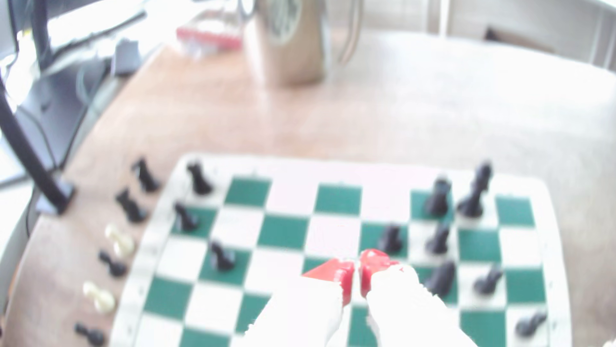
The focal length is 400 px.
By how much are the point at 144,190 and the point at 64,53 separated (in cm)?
62.9

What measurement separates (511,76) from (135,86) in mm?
543

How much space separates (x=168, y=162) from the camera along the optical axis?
1.254 feet

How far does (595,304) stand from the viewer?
24.0 cm

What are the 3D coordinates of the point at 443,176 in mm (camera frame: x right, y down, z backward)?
(111, -5, -354)

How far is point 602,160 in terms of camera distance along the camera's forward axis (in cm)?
36.5

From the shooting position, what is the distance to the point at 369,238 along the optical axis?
309mm

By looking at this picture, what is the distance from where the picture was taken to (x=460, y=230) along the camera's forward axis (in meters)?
0.309

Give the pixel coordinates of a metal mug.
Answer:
(290, 40)

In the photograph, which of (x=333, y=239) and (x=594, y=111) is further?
(x=594, y=111)

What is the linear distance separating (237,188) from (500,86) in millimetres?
360

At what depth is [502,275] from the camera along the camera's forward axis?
275 millimetres

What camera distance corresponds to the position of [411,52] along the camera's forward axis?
0.534 m

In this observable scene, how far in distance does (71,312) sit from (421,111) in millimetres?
417

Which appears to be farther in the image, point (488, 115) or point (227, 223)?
point (488, 115)

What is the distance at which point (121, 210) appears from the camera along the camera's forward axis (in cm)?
33.8

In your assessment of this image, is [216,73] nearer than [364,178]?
No

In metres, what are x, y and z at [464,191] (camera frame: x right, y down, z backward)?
(0.127, 0.008, -0.341)
